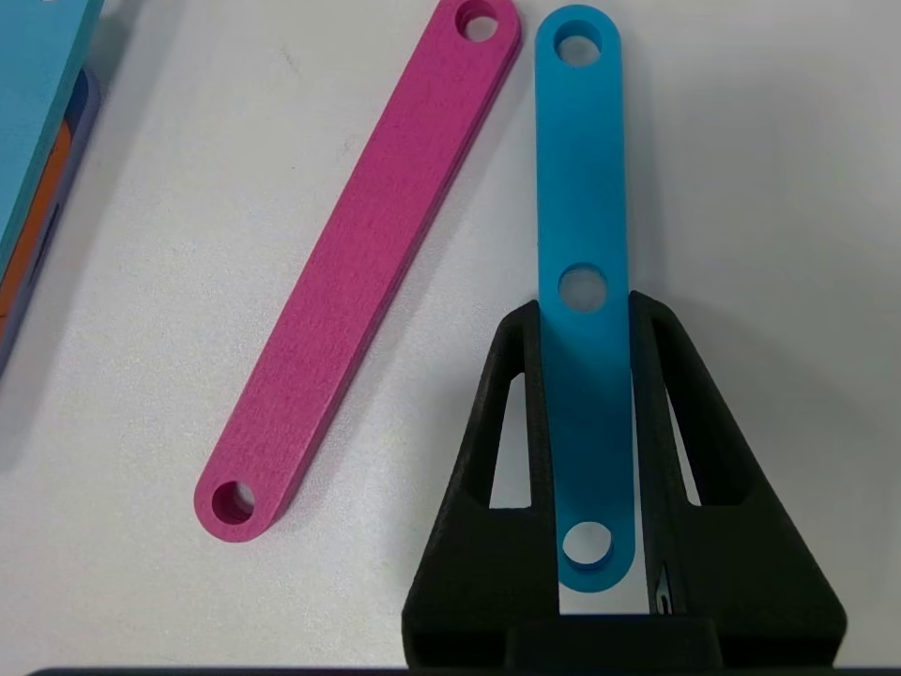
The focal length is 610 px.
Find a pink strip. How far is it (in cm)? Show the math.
Location: (454, 73)
Edges: (316, 245), (398, 286)
Span in pixels = √((398 − 316)² + (286 − 245)²) = 92 px
Actual span ≈ 1.9 cm
Depth = focal length × actual span ÷ span in pixels = 610 × 1.9 ÷ 92 = 12.6 cm
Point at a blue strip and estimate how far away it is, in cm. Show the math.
Location: (580, 92)
Edges: (540, 299), (626, 297)
Span in pixels = √((626 − 540)² + (299 − 297)²) = 86 px
Actual span ≈ 1.7 cm
Depth = focal length × actual span ÷ span in pixels = 610 × 1.7 ÷ 86 = 12.1 cm
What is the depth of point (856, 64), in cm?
13.3
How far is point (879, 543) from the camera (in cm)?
13.1
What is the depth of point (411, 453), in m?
0.132
